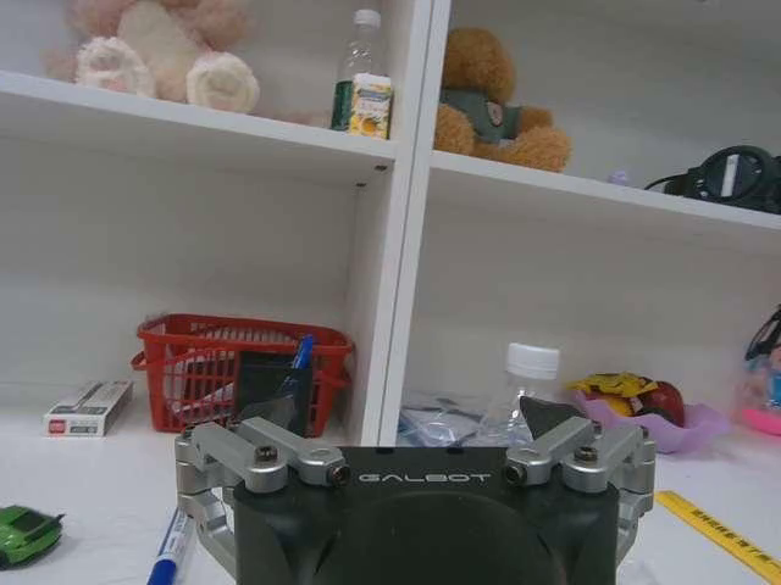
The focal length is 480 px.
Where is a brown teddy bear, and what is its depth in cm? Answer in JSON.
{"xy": [478, 49], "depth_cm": 63.1}
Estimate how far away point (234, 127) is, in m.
0.452
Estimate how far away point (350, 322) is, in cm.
64.6
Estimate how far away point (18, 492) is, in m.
0.382
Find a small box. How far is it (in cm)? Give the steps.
Pixel: (372, 90)
Edge pixels: (351, 103), (389, 107)
Size in the image = √((389 − 351)² + (107 − 103)²) = 38 px
Actual size ≈ 4.1 cm
Distance from the camera = focal length × actual size ÷ size in the image = 480 × 4.1 ÷ 38 = 51.8 cm
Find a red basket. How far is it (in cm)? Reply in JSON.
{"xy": [190, 354], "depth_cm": 51.0}
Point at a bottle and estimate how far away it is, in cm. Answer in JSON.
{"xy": [532, 366], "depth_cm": 29.8}
